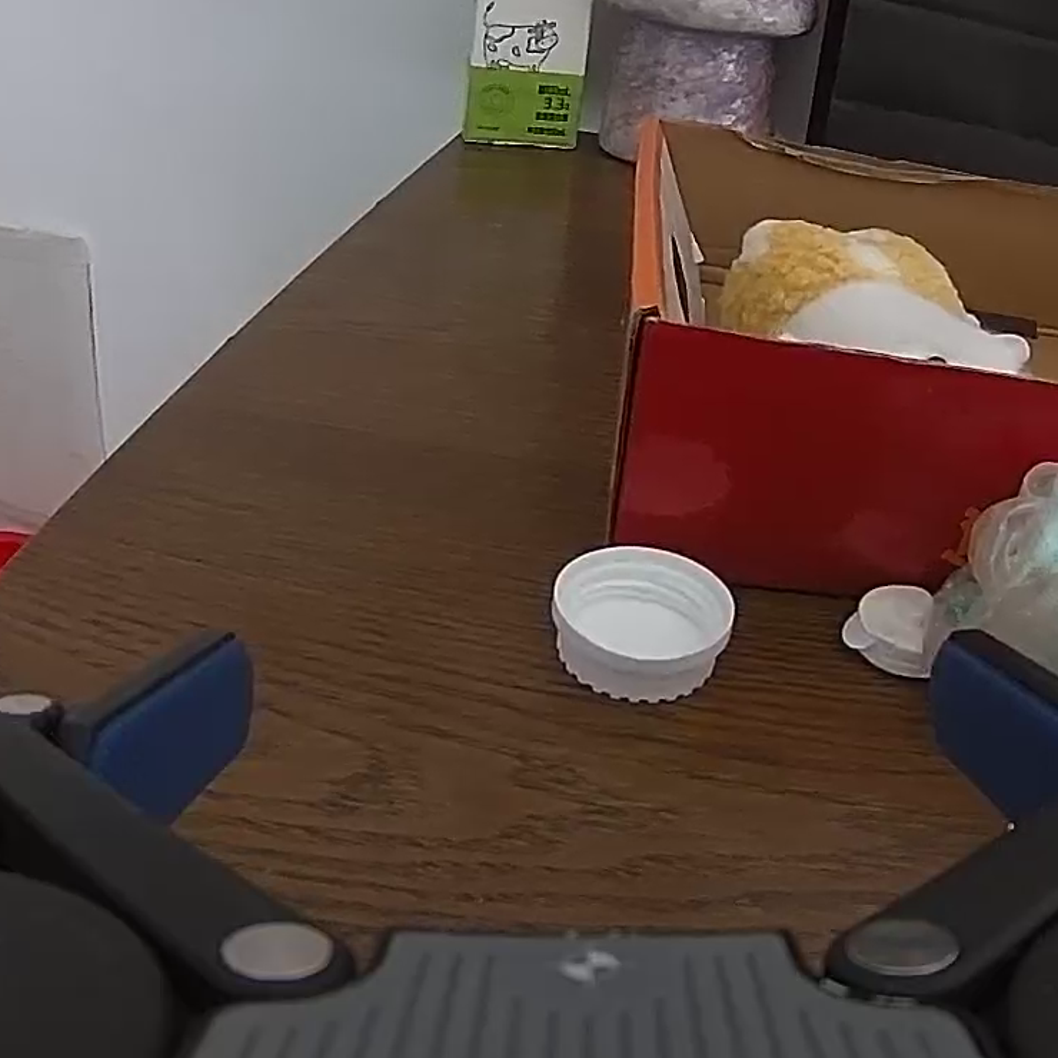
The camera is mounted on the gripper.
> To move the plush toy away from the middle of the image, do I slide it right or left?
Right.
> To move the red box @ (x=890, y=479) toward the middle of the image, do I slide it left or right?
Left.
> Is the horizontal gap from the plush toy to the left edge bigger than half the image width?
Yes.
